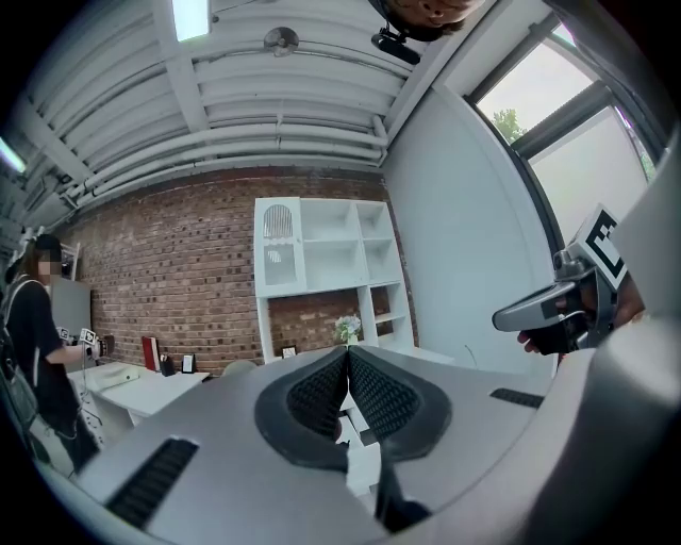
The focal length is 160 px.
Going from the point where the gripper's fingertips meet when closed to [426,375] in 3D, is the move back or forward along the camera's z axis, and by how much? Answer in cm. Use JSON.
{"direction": "back", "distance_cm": 5.0}

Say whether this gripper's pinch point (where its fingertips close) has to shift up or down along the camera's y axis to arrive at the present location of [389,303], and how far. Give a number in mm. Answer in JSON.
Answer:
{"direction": "down", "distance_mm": 243}

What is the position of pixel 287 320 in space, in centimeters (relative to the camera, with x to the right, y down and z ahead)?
(-40.4, 38.9, 114.0)

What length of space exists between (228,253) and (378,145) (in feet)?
5.256

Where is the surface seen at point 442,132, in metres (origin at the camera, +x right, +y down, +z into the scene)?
(0.821, -1.120, 0.951)

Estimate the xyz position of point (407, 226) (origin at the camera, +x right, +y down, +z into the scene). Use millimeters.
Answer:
(652, -430, 1521)

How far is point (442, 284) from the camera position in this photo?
1.202 meters

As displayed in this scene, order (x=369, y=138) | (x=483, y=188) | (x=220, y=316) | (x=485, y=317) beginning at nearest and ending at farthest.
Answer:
(x=483, y=188) < (x=485, y=317) < (x=220, y=316) < (x=369, y=138)

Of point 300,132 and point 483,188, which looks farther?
point 300,132

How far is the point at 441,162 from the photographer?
1.044m

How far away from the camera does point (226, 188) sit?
1.188 meters

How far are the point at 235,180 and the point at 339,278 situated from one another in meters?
1.325

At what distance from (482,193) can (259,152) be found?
71.19 inches

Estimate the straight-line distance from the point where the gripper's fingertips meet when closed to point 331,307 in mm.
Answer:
1176

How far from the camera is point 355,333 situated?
1029 mm

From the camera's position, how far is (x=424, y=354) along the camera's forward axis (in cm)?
88.7

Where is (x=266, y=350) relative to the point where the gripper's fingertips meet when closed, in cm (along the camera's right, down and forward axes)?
(-43.6, 41.3, 70.0)

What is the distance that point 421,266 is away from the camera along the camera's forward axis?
1390 mm

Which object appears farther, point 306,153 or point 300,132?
point 306,153

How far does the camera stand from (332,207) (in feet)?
3.878

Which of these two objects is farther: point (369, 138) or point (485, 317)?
point (369, 138)

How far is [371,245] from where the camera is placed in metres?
1.253

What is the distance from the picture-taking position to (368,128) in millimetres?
1406

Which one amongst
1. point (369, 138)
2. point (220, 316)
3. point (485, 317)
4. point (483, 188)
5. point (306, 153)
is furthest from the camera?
point (306, 153)

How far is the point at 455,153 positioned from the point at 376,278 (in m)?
1.186

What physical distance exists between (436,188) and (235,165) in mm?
1837

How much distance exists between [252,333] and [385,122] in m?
2.328
